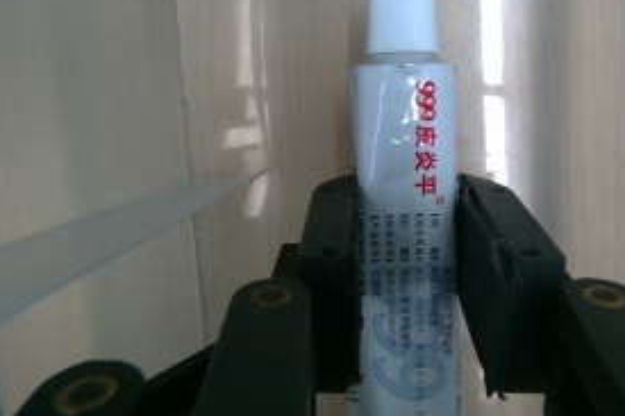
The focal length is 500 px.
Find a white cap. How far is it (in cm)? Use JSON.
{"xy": [403, 21], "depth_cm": 8.5}
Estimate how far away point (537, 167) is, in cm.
12.6
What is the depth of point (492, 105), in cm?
12.4
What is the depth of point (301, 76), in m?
0.124
